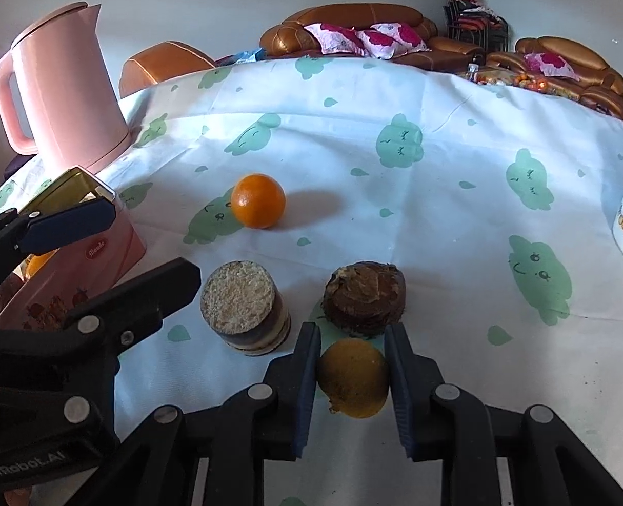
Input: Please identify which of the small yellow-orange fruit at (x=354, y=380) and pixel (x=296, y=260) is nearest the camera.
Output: Of the small yellow-orange fruit at (x=354, y=380) and pixel (x=296, y=260), the lower depth value goes to the small yellow-orange fruit at (x=354, y=380).
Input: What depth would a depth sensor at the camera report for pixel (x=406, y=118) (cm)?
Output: The estimated depth of pixel (x=406, y=118) from the camera is 27 centimeters.
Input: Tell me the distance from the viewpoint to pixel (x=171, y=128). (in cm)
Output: In this image, the depth of pixel (x=171, y=128) is roughly 35 centimeters.
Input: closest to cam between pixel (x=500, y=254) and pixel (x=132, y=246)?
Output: Out of pixel (x=500, y=254) and pixel (x=132, y=246), closest to the camera is pixel (x=500, y=254).
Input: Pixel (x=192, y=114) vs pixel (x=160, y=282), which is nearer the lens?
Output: Out of pixel (x=192, y=114) and pixel (x=160, y=282), closest to the camera is pixel (x=160, y=282).
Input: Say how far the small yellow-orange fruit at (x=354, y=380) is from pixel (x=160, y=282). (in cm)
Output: The vector from the small yellow-orange fruit at (x=354, y=380) to pixel (x=160, y=282) has a length of 7 centimeters.
